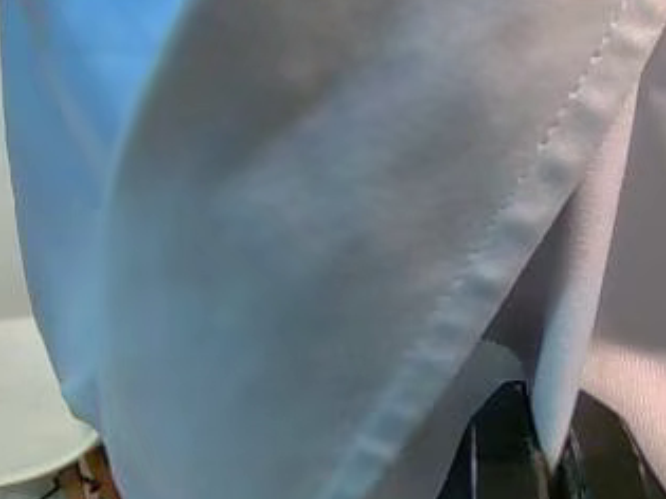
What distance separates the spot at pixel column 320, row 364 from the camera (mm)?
Approximately 89 millimetres.
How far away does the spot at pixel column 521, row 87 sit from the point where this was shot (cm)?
Approximately 7.7 centimetres.
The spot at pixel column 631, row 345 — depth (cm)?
Approximately 9.1 centimetres.
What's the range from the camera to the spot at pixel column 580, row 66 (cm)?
Approximately 7.5 centimetres.
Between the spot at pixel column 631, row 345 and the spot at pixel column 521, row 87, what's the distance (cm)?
Approximately 3.3 centimetres.
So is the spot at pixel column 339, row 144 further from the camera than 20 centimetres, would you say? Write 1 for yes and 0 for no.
0
